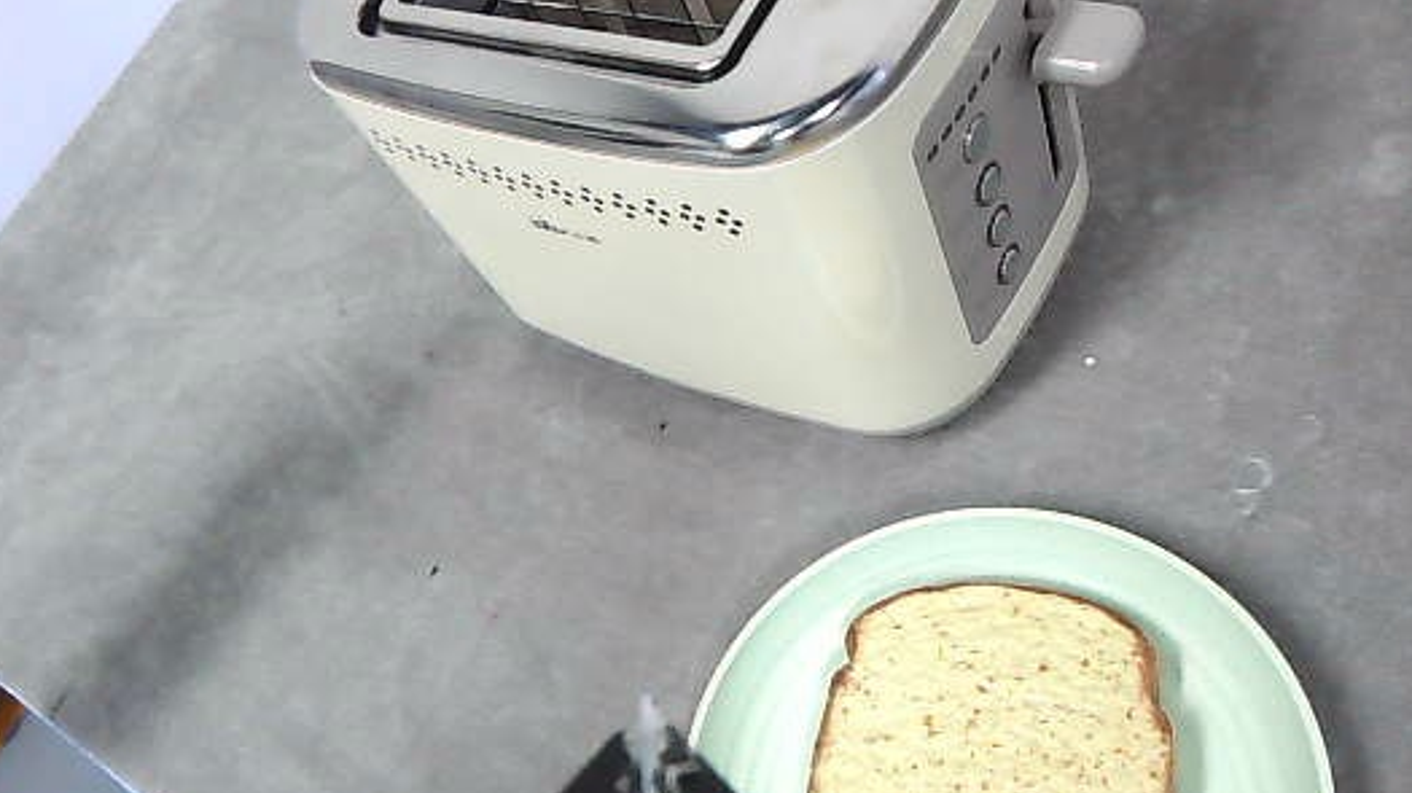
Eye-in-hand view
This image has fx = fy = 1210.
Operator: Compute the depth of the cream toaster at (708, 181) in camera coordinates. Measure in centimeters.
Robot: 35.8 cm.
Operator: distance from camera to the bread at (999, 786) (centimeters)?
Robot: 38.6 cm.
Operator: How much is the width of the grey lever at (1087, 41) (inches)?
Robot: 1.1 in.
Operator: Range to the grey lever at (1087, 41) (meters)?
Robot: 0.371 m.
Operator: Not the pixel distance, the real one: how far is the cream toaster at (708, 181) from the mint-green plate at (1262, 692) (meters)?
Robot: 0.230 m.
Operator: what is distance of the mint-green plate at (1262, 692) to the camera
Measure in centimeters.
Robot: 37.5 cm.
